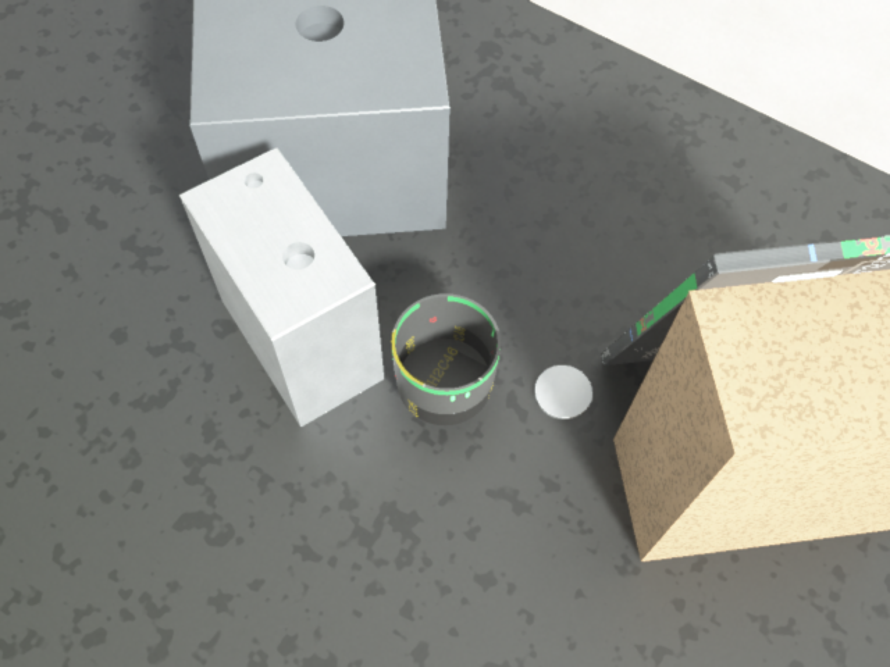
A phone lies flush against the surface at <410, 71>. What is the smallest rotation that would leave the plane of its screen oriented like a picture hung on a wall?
about 90 degrees

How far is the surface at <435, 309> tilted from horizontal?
about 89 degrees

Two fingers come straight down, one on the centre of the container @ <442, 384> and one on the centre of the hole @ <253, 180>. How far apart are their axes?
about 3 inches

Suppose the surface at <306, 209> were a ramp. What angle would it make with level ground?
about 0 degrees

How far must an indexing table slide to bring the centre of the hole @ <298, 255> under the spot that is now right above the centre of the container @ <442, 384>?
about 2 inches

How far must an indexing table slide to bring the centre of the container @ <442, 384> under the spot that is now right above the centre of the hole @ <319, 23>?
about 5 inches

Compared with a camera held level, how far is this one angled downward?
about 63 degrees

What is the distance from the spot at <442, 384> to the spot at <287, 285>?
about 3 inches

